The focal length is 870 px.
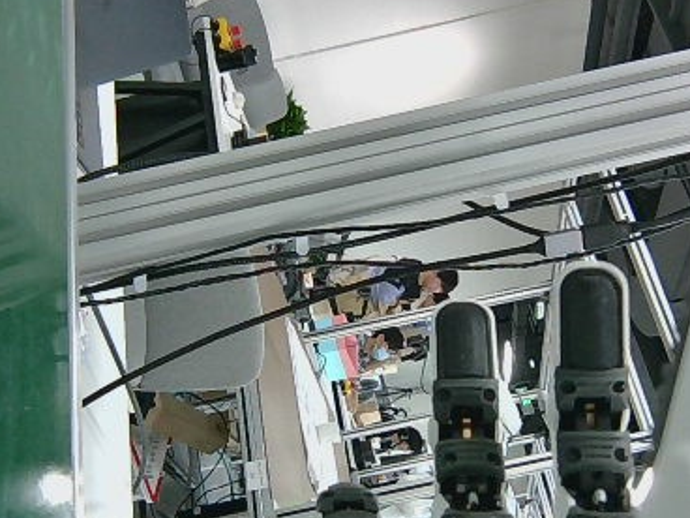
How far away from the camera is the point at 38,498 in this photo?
28.3cm

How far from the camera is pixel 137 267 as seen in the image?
566mm

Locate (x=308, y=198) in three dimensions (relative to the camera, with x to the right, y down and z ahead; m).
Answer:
(-0.023, -0.038, 0.552)

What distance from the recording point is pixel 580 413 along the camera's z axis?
220mm

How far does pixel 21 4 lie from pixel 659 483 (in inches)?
14.14

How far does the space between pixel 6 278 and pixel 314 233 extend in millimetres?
268

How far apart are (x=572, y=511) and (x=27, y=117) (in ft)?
0.850

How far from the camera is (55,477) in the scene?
301mm

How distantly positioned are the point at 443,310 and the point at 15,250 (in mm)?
159

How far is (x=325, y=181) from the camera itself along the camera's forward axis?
0.554 metres

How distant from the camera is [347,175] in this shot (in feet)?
1.812

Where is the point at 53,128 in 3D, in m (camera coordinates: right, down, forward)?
(-0.124, -0.055, 0.384)

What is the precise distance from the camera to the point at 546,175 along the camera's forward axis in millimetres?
558

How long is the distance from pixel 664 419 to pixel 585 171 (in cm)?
49.9

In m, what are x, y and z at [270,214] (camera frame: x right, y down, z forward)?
(-0.046, -0.027, 0.553)

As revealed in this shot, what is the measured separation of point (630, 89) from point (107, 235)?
346mm

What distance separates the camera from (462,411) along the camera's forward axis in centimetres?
22.7

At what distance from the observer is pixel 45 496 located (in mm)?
288
